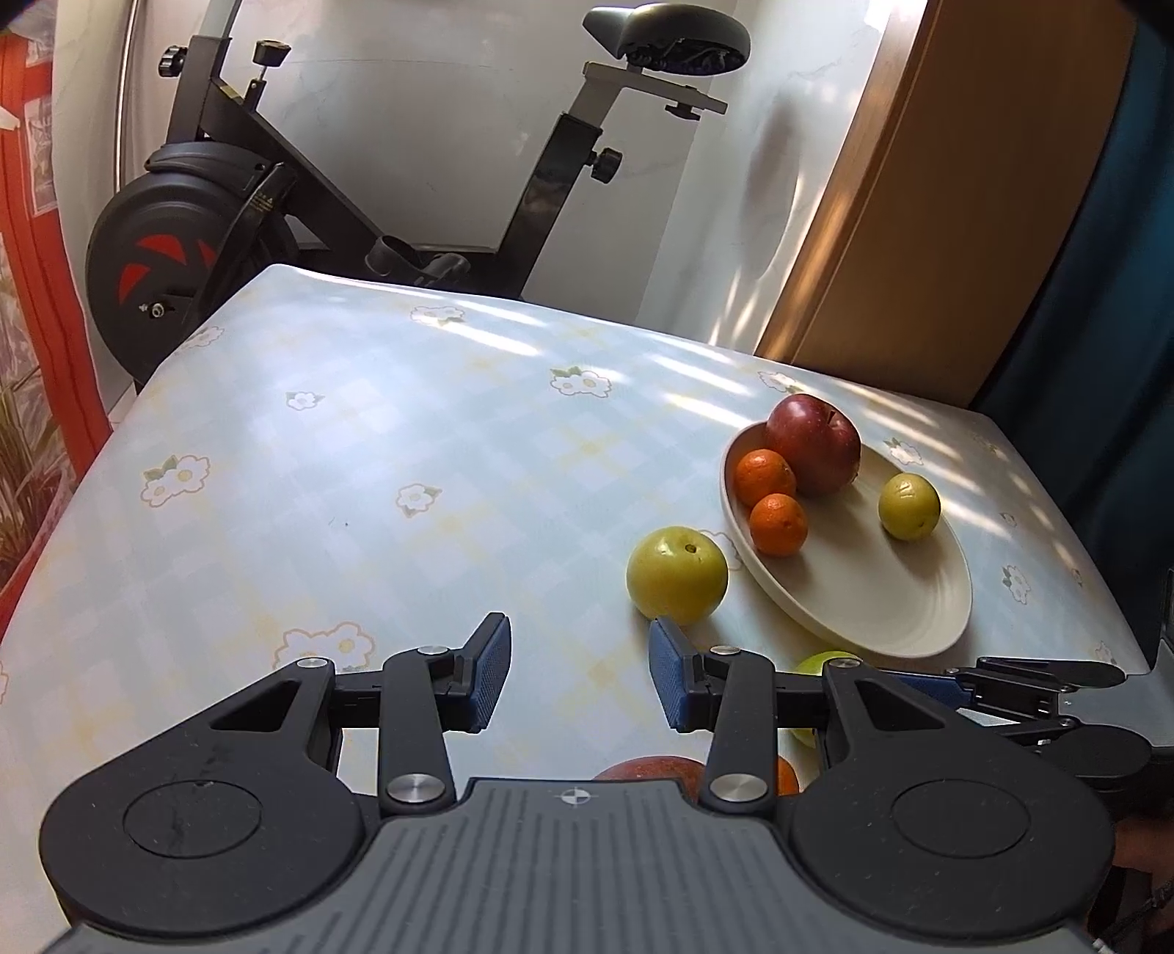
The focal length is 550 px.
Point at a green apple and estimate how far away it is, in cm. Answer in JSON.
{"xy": [679, 574], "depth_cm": 23.8}
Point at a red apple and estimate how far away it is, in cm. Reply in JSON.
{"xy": [808, 432], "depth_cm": 31.6}
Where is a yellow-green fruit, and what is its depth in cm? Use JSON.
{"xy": [910, 505], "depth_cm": 32.1}
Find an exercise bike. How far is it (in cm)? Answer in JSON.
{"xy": [202, 223], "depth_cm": 61.7}
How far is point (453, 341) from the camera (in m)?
0.398
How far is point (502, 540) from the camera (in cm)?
27.7
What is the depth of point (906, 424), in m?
0.489
